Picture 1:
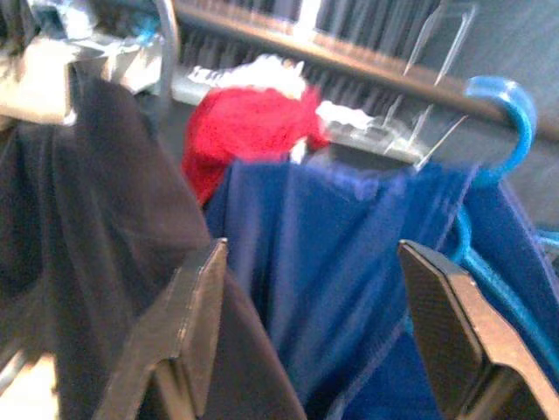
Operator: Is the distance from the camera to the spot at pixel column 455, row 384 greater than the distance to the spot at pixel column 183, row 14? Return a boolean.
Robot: False
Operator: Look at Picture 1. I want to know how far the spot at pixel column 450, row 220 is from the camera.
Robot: 8.8 inches
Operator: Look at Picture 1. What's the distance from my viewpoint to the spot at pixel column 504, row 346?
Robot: 2.7 inches
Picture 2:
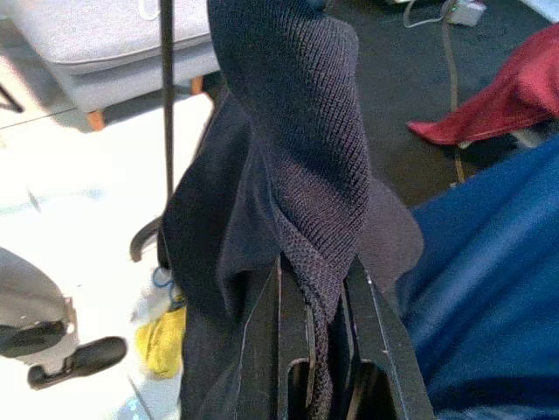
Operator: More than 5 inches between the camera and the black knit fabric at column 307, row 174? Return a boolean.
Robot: False
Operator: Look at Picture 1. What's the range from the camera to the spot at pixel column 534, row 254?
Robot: 8.3 inches
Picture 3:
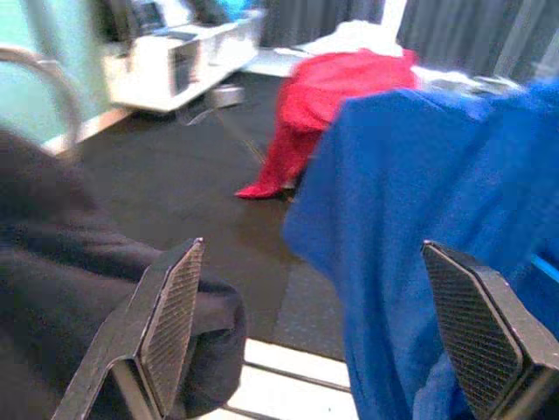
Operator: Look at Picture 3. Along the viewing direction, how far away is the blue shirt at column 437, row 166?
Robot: 9.8 inches
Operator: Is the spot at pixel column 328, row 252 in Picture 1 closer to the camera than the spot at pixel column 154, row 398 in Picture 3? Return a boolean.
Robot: False
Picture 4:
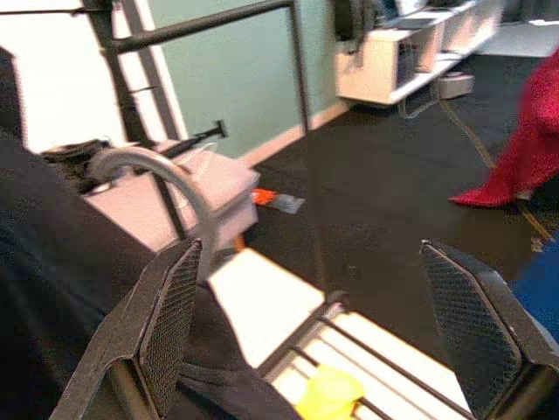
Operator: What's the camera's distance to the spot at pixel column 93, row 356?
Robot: 2.7 inches
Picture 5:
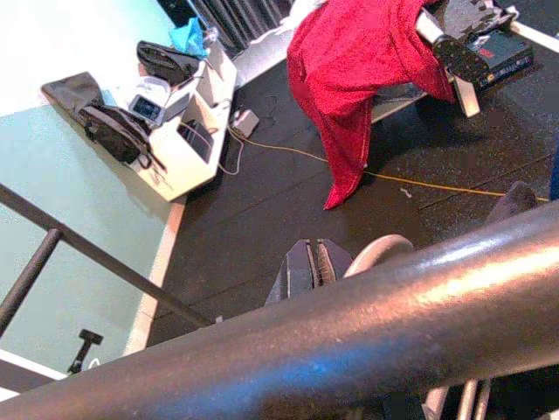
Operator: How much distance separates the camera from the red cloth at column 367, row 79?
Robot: 41.1 inches
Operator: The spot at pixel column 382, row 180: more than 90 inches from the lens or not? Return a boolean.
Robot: False
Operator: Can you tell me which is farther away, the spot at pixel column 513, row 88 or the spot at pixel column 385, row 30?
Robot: The spot at pixel column 513, row 88
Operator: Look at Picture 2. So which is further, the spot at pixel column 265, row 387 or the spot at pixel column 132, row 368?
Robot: The spot at pixel column 132, row 368
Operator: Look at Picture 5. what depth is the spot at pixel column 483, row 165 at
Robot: 43.9 inches
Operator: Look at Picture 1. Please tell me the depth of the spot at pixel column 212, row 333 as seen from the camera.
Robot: 3.5 inches
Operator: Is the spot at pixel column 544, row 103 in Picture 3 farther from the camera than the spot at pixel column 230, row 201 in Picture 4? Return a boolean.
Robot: False
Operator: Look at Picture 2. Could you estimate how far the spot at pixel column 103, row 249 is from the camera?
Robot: 34.9 inches
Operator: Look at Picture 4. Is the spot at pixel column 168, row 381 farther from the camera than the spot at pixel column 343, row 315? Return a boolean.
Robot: False
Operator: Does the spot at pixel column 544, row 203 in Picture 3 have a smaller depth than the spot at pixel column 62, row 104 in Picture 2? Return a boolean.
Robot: True
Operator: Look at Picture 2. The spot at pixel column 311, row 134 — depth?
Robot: 3.1 inches
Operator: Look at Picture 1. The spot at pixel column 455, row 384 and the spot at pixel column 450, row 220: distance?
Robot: 6.6 inches
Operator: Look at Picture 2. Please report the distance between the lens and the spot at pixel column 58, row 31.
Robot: 29.9 inches
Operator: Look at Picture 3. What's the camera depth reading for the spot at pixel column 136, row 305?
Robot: 3.0 inches
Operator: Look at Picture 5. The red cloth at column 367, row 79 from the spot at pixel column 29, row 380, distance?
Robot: 54.3 inches
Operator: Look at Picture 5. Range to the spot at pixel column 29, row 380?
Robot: 42.5 inches
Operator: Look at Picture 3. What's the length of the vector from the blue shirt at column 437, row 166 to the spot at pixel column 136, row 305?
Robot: 9.1 inches
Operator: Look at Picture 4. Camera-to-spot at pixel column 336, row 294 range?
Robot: 36.7 inches
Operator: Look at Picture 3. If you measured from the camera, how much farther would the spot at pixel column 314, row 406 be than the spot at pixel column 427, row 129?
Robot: 23.3 inches
